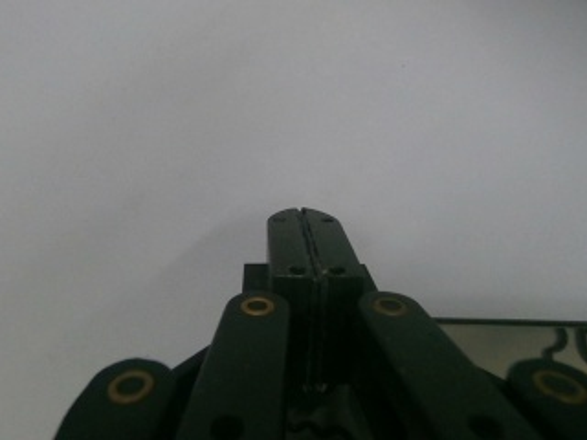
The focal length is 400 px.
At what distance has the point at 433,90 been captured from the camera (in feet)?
0.46

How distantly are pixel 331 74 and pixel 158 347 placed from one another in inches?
4.12

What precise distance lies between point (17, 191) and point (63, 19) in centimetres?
7.6

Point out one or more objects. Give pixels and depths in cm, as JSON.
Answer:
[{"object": "board", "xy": [529, 345], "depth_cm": 9.5}]

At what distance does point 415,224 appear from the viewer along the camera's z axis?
0.12m

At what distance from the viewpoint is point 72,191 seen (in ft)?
0.39

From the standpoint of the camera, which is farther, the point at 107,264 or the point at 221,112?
the point at 221,112

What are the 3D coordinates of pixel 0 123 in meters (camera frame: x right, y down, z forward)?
(-0.101, -0.033, 0.128)

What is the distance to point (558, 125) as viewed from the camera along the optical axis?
0.444 feet

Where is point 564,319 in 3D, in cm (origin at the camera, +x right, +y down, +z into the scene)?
(6.9, 2.6, 10.8)

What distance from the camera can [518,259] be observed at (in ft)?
0.39

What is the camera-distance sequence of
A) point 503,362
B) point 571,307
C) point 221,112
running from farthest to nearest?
1. point 221,112
2. point 571,307
3. point 503,362

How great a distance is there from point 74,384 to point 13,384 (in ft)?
0.05

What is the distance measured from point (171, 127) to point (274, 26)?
2.23 inches

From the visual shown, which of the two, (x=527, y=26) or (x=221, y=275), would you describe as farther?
(x=527, y=26)

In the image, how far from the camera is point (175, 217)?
11.8 cm

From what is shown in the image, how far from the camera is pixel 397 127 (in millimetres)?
133

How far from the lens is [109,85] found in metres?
0.14
